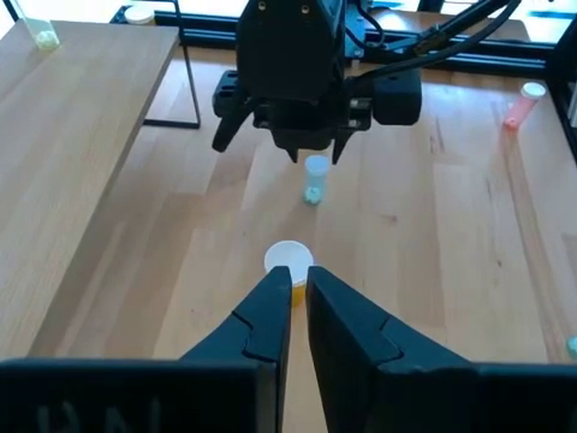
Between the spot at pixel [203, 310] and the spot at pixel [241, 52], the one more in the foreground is the spot at pixel [241, 52].
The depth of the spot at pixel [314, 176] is 44.0 cm.
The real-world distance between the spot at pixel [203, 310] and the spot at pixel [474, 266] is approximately 29.8 cm.
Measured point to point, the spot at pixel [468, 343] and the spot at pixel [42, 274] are 37.9 cm apart.
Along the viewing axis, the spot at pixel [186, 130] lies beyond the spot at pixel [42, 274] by 29.6 cm.
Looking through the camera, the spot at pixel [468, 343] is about 39.0 cm away.
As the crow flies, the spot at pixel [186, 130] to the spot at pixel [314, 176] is 22.0 cm.
